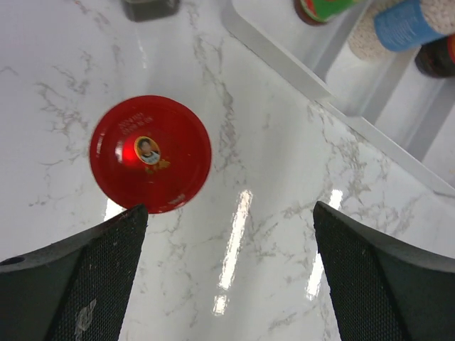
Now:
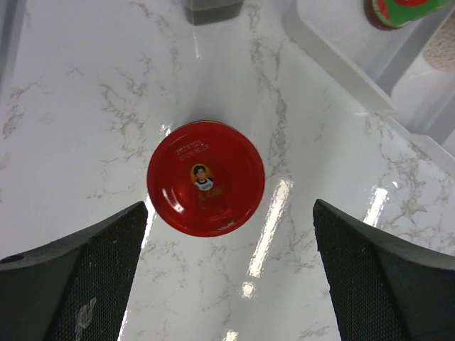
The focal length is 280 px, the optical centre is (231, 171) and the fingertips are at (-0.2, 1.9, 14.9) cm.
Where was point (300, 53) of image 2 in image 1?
[241, 47]
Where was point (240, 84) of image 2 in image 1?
[186, 79]
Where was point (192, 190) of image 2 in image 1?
[138, 164]
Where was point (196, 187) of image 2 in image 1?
[142, 161]
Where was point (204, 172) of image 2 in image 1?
[149, 145]
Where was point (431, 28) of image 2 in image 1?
[352, 21]
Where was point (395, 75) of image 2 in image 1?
[328, 65]
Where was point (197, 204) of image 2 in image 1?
[145, 179]
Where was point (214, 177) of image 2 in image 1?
[160, 150]
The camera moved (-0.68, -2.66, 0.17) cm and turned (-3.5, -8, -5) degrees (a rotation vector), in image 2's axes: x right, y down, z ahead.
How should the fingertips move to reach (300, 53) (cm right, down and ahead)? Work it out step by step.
Match in image 1: (241, 47)
Lens distortion: small
With the camera's turn undone = (241, 47) rotated by (3.5, 8, 5) degrees = (294, 27)
Parallax in y = 27 - 53 = -26 px
Pixels from centre = 27 - 171 = -144 px
Depth = (focal length * move down - pixels from centre * move ahead) / parallax = (280 * (-2.66) - (-144) * 0.17) / (-26) = (-744.8 - (-24.48)) / (-26) = -720.32 / (-26) = 27.7 cm
Right of the camera = (x - centre x) * depth / focal length = (300 - 231) * 27.7 / 280 = 6.8 cm
Down from the camera = (y - centre y) * depth / focal length = (53 - 171) * 27.7 / 280 = -11.7 cm
Offset = (right, down, depth) - fingertips = (6.8, -11.7, 27.7) - (-0.2, 1.9, 14.9) = (7.0, -13.6, 12.8) cm
Is that point where the fingertips would close? no
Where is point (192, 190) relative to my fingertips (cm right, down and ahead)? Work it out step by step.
Match in image 1: (138, 164)
Lens distortion: small
With the camera's turn undone = (138, 164) rotated by (3.5, 8, 5) degrees = (181, 141)
Parallax in y = 141 - 190 = -49 px
Pixels from centre = 141 - 171 = -30 px
Depth = (focal length * move down - pixels from centre * move ahead) / parallax = (280 * (-2.66) - (-30) * 0.17) / (-49) = (-744.8 - (-5.1)) / (-49) = -739.7 / (-49) = 15.1 cm
Right of the camera = (x - centre x) * depth / focal length = (192 - 231) * 15.1 / 280 = -2.1 cm
Down from the camera = (y - centre y) * depth / focal length = (190 - 171) * 15.1 / 280 = 1.0 cm
Offset = (right, down, depth) - fingertips = (-2.1, 1.0, 15.1) - (-0.2, 1.9, 14.9) = (-1.9, -0.9, 0.2) cm
Is that point where the fingertips would close? maybe
